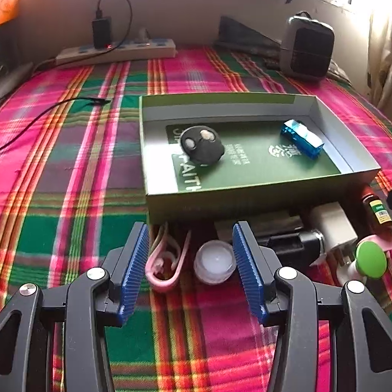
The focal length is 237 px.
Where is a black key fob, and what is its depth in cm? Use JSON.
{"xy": [202, 145], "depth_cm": 22.0}
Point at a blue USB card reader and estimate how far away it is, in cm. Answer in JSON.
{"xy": [303, 138], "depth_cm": 25.0}
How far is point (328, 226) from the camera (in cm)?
16.2
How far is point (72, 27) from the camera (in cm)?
45.6
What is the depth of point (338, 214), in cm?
17.0
